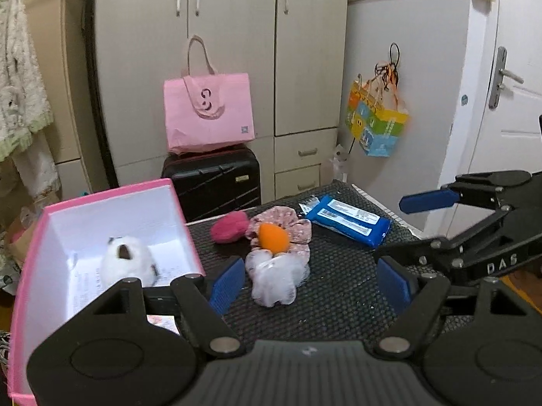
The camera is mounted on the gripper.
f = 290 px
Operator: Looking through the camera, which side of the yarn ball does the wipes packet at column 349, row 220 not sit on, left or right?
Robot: Left.
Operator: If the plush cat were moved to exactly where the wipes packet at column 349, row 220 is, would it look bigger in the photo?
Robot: No.
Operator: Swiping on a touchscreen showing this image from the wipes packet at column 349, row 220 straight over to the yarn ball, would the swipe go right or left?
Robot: Left.
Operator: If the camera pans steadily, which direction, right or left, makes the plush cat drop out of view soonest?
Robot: Right.
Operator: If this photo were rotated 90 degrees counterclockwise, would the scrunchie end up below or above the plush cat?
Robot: Above.
